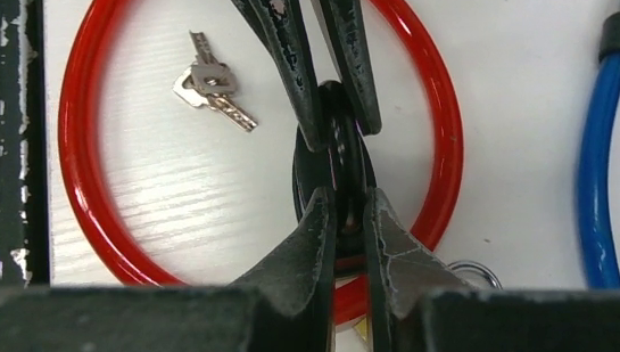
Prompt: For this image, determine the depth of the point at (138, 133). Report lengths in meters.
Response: 0.218 m

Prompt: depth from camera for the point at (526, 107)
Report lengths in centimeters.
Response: 22.6 cm

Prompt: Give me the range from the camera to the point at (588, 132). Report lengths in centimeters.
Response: 21.0 cm

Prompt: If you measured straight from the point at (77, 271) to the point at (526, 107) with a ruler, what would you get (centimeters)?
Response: 20.6 cm

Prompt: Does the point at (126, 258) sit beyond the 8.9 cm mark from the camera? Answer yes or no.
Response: yes

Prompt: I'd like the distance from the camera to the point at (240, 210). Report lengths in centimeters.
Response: 20.8 cm

